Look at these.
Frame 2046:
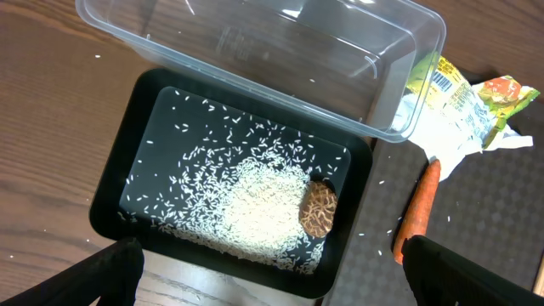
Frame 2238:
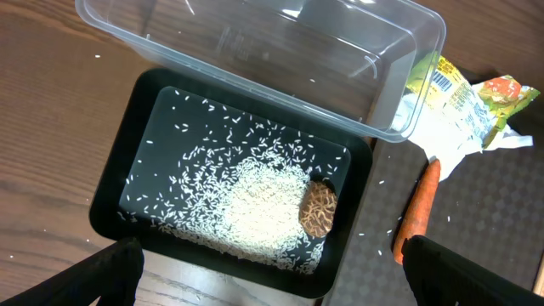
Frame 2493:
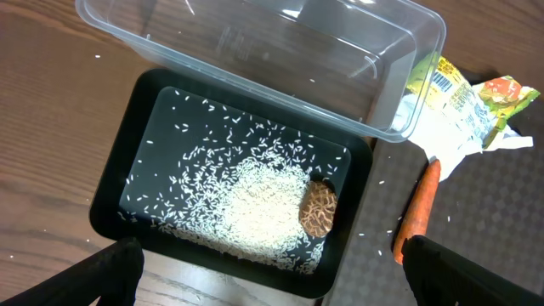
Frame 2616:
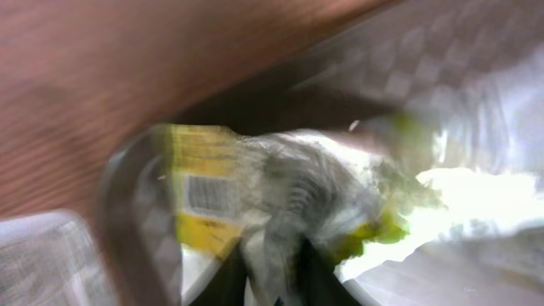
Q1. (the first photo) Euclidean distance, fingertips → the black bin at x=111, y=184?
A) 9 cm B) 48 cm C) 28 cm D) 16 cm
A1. C

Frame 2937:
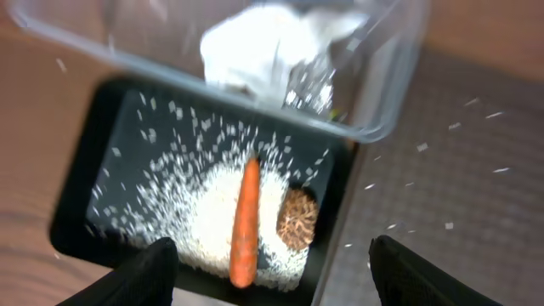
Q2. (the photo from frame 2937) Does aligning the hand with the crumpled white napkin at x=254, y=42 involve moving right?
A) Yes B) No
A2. B

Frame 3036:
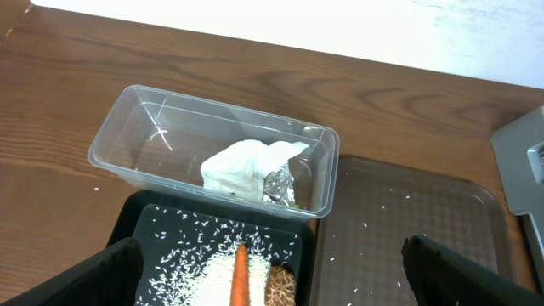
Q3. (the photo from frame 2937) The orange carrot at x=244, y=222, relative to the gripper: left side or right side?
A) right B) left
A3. B

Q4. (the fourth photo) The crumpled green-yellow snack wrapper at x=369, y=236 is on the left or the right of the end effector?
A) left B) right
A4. B

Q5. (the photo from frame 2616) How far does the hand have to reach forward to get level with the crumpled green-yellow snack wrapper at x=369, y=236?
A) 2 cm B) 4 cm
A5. A

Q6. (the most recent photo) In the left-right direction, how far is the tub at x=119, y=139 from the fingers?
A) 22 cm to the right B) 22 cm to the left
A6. B

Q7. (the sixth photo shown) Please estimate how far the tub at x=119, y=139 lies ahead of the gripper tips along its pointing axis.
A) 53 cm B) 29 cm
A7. B

